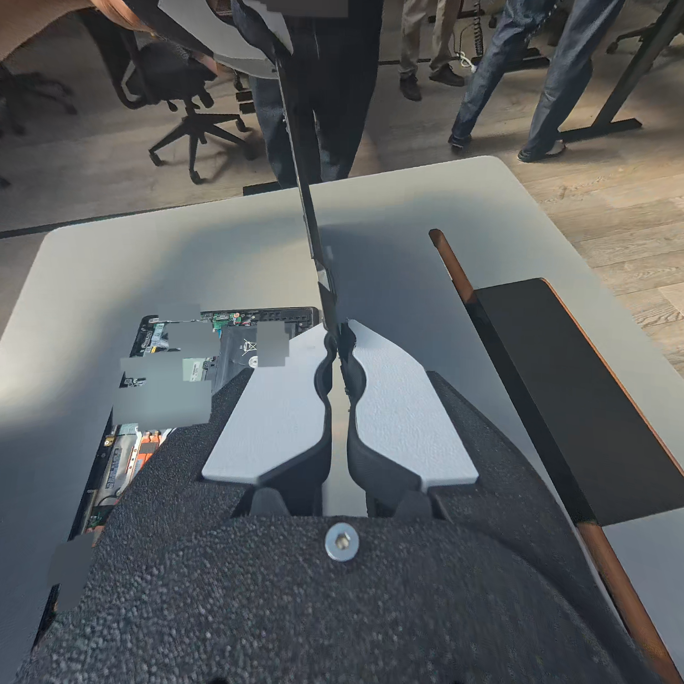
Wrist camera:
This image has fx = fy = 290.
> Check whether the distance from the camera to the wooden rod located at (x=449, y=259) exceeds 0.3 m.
Yep
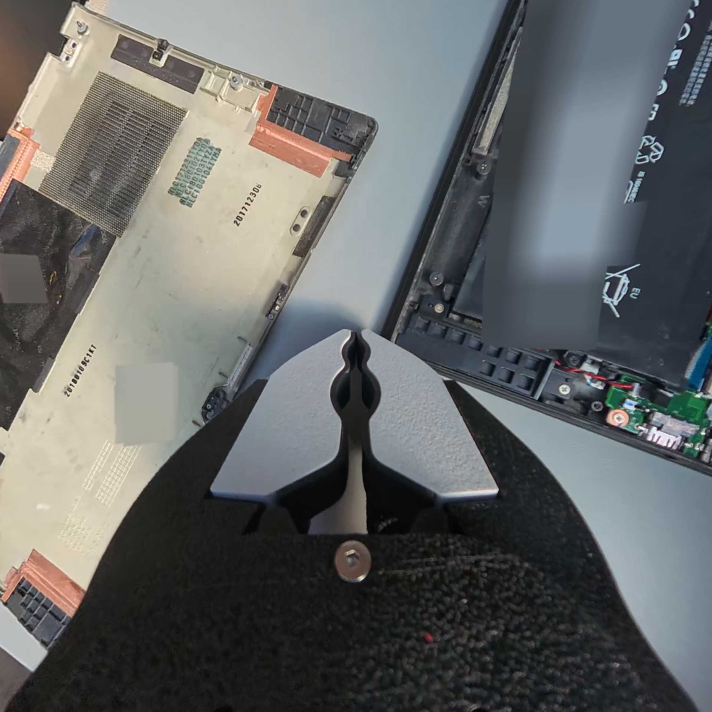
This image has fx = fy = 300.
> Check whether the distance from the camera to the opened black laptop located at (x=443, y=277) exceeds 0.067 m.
Yep
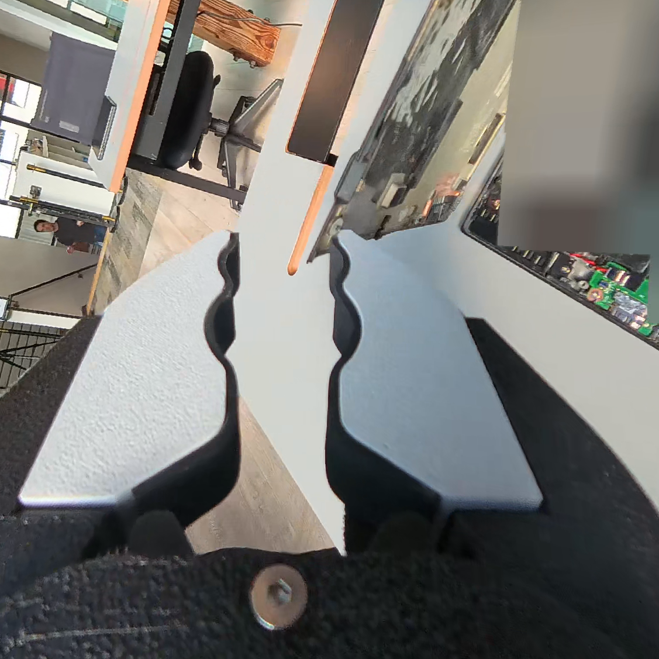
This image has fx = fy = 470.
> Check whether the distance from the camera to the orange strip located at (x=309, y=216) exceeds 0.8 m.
Nope
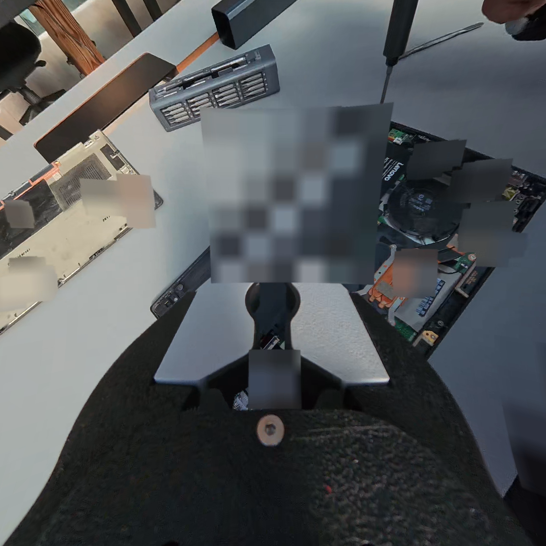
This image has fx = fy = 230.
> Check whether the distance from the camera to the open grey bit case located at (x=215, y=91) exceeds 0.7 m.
Nope
